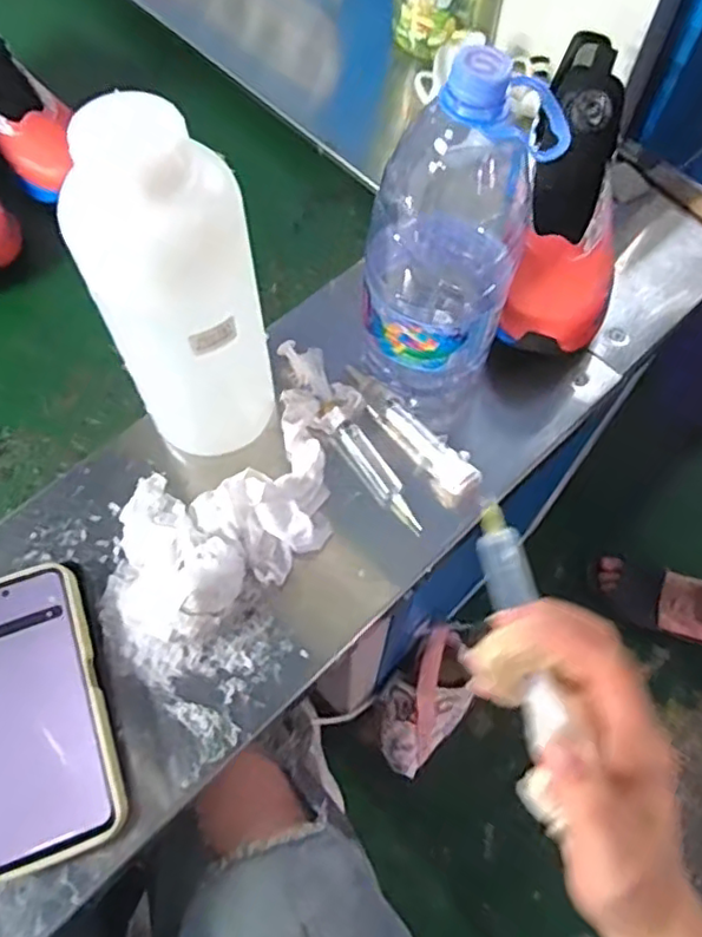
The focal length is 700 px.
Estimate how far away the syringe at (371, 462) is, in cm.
52.3
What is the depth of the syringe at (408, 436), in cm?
53.5
